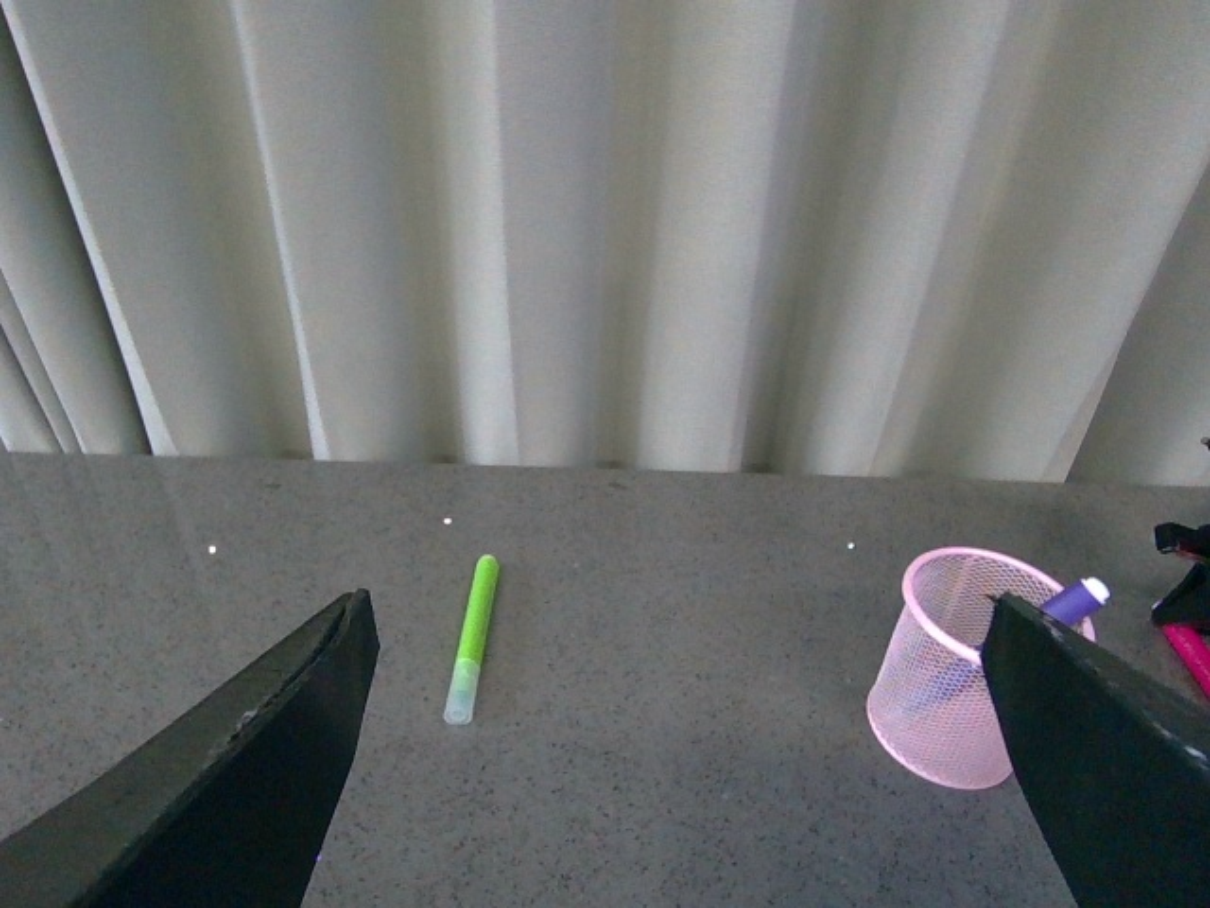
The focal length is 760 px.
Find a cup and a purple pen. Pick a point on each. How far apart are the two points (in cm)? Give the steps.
Cup: pixel (963, 666), depth ≈ 35.6 cm
Purple pen: pixel (1076, 602), depth ≈ 36.4 cm
Gap in the image plane ≈ 6.6 cm
Depth gap = 36.4 - 35.6 = 0.8 cm
Distance = sqrt(gap in the image plane^2 + depth gap^2) = sqrt(6.6^2 + 0.8^2) = 6.6 cm
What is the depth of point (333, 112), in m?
0.51
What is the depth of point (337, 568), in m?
0.53
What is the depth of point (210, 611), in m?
0.49
